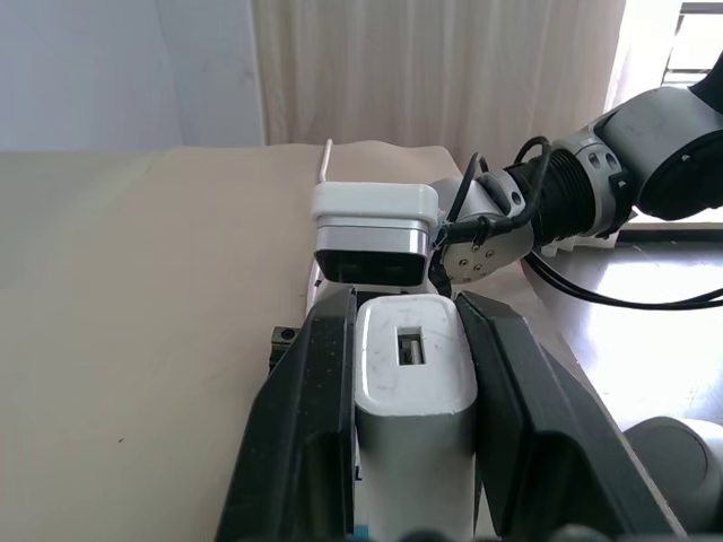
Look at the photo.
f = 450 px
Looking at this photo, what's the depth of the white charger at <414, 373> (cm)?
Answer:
7.7 centimetres
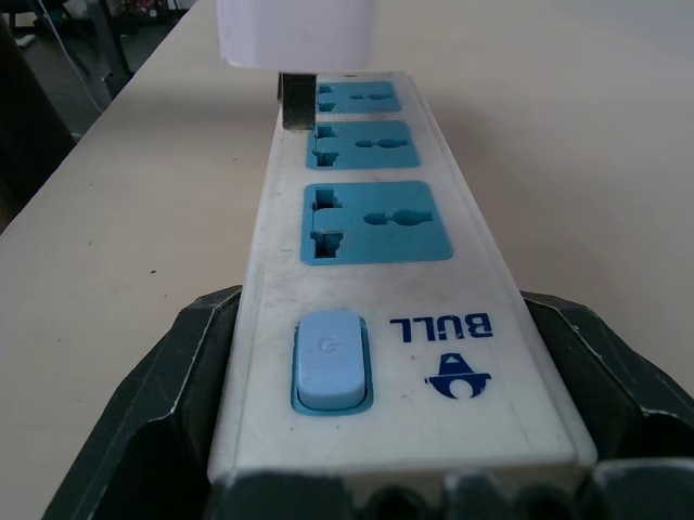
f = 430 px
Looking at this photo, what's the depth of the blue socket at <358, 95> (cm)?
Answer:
16.2 centimetres
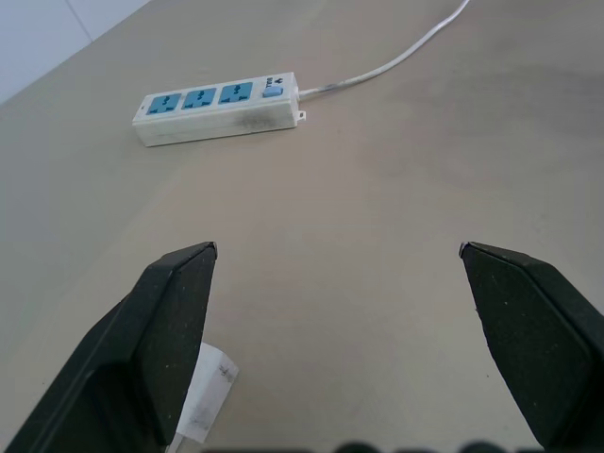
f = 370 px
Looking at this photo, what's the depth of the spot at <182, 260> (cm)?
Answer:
8.1 centimetres
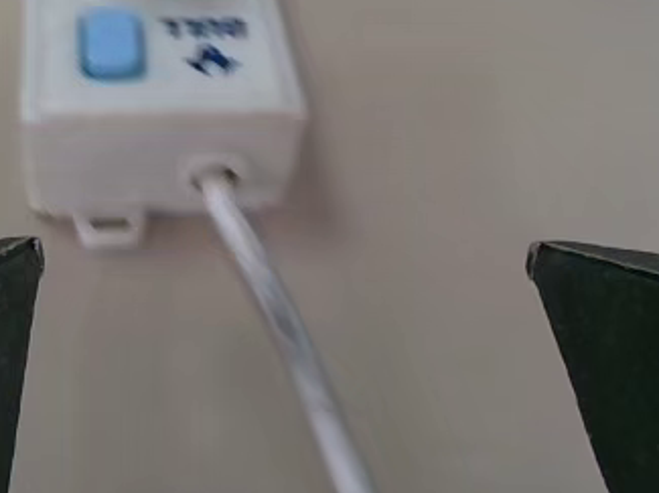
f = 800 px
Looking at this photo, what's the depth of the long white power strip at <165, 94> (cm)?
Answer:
16.3 centimetres
